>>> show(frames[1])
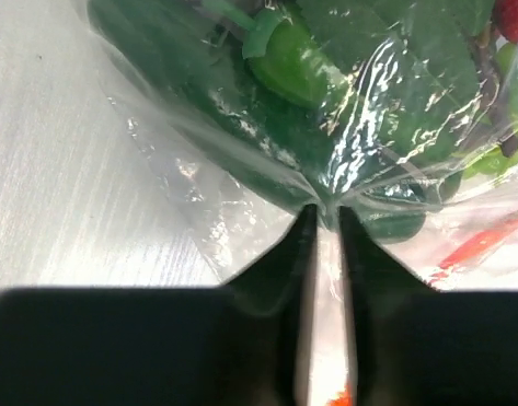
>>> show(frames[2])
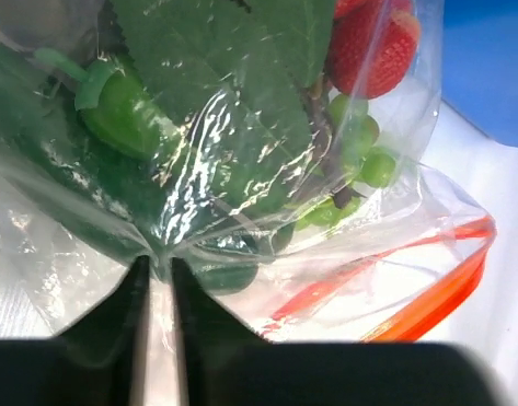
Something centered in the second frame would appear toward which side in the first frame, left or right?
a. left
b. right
b
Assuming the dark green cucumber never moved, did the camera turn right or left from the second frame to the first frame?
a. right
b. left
b
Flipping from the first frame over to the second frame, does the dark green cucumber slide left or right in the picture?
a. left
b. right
a
